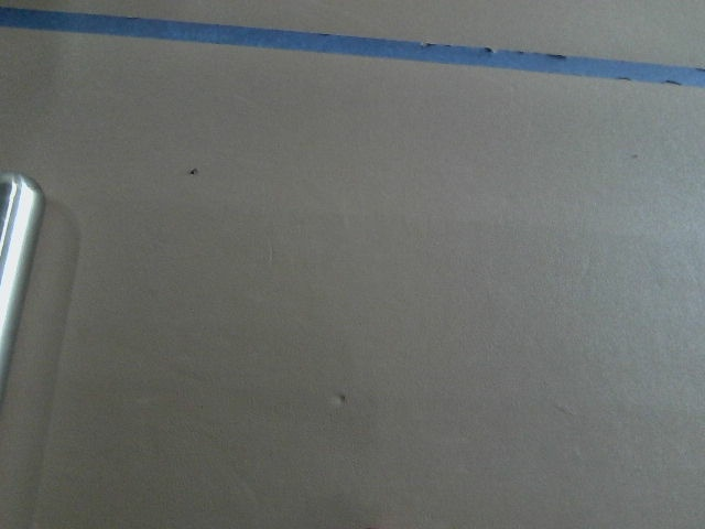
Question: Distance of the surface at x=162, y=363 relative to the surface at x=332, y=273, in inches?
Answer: around 3.1 in

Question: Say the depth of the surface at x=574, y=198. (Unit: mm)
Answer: around 230 mm

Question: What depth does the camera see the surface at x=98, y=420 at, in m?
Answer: around 0.201 m

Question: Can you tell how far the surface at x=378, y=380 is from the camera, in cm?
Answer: around 21.0 cm

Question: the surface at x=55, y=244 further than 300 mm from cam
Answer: no

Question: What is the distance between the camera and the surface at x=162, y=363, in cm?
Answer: around 20.7 cm

